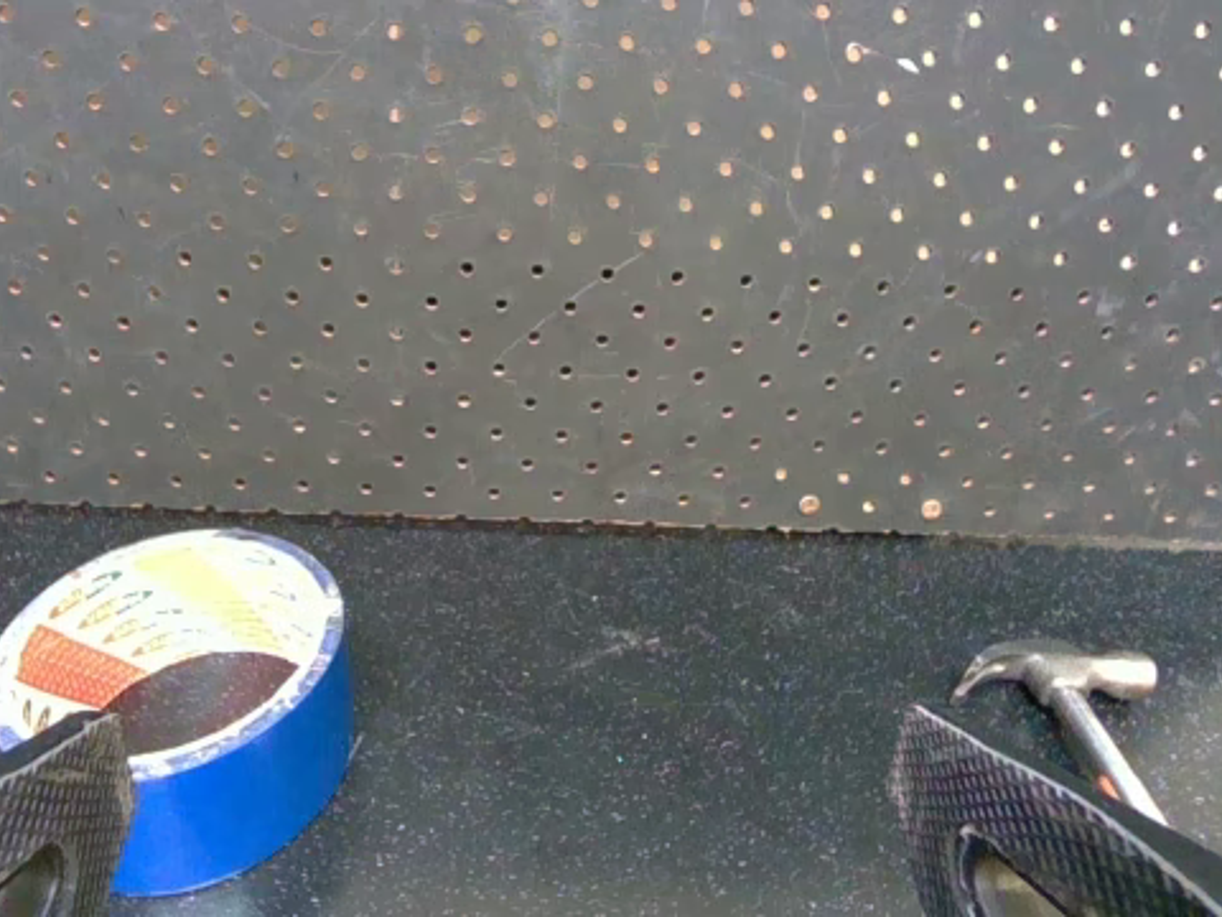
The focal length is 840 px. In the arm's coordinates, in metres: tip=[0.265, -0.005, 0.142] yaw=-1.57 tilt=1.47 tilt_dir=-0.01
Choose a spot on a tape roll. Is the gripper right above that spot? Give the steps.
Tape roll: pixel (174, 689)
Going straight down, the gripper lands: below the image
Error right in the image ≈ -0.105 m
Error up in the image ≈ 0.115 m
Image right, in the arm's axes = (cos(yaw), sin(yaw)) = (cos(-1.57), sin(-1.57)) = (0.001, -1.000)
Image up, in the arm's axes = (-sin(yaw), cos(yaw)) = (1.000, 0.001)
Move = error right × image right + error up × image up = -0.105 × (0.001, -1.000) + 0.115 × (1.000, 0.001) = (0.115, 0.105) m
New position = tip + move = (0.265, -0.005) + (0.115, 0.105) = (0.380, 0.100) m
Distance to move = √(0.115² + 0.105²) = 0.156 m
Lined up (within 0.02 m)? 0.156 ≥ 0.02, so no
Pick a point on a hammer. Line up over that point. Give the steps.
Hammer: pixel (1065, 694)
Going straight down, the gripper lands: below the image
Error right in the image ≈ 0.180 m
Error up in the image ≈ 0.116 m
Image right, in the arm's axes = (cos(yaw), sin(yaw)) = (cos(-1.57), sin(-1.57)) = (0.001, -1.000)
Image up, in the arm's axes = (-sin(yaw), cos(yaw)) = (1.000, 0.001)
Move = error right × image right + error up × image up = 0.180 × (0.001, -1.000) + 0.116 × (1.000, 0.001) = (0.116, -0.180) m
New position = tip + move = (0.265, -0.005) + (0.116, -0.180) = (0.381, -0.185) m
Distance to move = √(0.116² + (-0.180)²) = 0.214 m
Already lined up (within 0.02 m)? 0.214 ≥ 0.02, so no
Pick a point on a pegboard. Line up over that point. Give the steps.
Pegboard: pixel (518, 255)
Going straight down, the gripper lands: below the image
Error right in the image ≈ 0.000 m
Error up in the image ≈ 0.226 m
Image right, in the arm's axes = (cos(yaw), sin(yaw)) = (cos(-1.57), sin(-1.57)) = (0.001, -1.000)
Image up, in the arm's axes = (-sin(yaw), cos(yaw)) = (1.000, 0.001)
Move = error right × image right + error up × image up = 0.000 × (0.001, -1.000) + 0.226 × (1.000, 0.001) = (0.226, 0.000) m
New position = tip + move = (0.265, -0.005) + (0.226, 0.000) = (0.491, -0.005) m
Distance to move = √(0.226² + 0.000²) = 0.226 m
Already lined up (within 0.02 m)? 0.226 ≥ 0.02, so no
